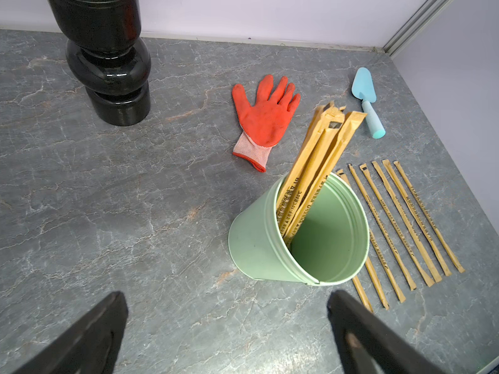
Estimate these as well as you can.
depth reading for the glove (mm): 418
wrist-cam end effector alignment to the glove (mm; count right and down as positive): [84, -8]
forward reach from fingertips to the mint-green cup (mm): 107
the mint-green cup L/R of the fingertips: right
